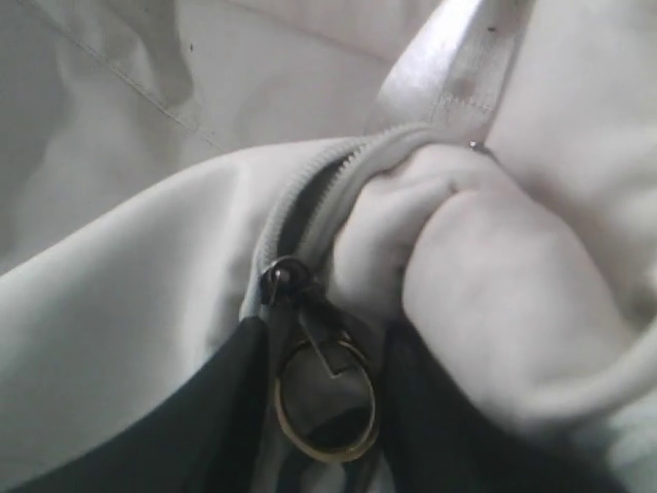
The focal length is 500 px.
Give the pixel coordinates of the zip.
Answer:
(308,180)

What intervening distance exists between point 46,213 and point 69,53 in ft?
0.270

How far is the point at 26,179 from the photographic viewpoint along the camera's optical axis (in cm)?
26.7

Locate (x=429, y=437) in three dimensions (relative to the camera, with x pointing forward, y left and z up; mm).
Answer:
(75, -15, -31)

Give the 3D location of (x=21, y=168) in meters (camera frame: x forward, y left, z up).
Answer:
(0.267, 0.160, 0.029)

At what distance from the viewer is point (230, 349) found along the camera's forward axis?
9.9 cm

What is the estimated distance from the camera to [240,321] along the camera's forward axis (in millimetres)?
116

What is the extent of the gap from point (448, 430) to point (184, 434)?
0.038 meters

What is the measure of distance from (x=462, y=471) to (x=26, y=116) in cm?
27.8

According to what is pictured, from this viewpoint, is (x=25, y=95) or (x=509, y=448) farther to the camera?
(x=25, y=95)

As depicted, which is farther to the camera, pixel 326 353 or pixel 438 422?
pixel 326 353

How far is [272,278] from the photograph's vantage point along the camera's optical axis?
10.9 cm

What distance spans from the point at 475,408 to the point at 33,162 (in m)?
0.262

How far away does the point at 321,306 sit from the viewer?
0.363 ft

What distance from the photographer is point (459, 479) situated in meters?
0.063

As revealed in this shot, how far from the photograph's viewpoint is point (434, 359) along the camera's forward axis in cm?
9.8

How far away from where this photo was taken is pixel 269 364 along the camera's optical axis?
11.0 cm

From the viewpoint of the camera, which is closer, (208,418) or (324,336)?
(208,418)
